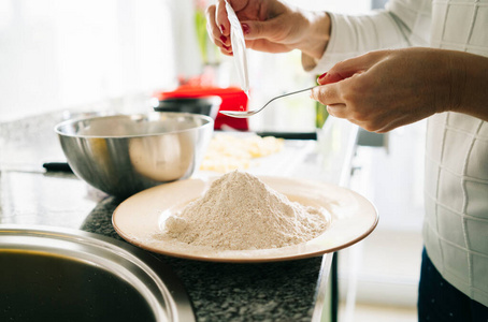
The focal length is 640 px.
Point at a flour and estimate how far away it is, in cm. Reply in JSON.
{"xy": [245, 218], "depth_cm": 66.6}
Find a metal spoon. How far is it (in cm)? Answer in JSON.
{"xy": [259, 110], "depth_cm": 74.6}
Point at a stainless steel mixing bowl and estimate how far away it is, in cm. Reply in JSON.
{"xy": [134, 149], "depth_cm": 77.2}
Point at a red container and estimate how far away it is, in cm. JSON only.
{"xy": [227, 103], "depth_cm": 134.7}
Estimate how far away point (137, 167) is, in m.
0.784
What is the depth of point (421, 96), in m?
0.645
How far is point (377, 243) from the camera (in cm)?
193.6
